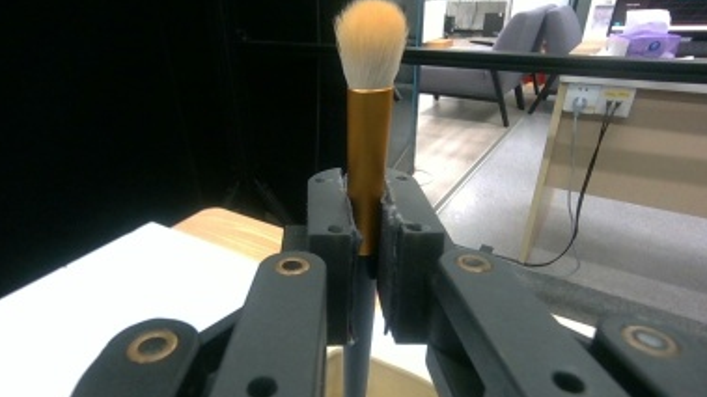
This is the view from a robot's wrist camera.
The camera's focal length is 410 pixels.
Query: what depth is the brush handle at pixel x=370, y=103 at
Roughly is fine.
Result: 4in
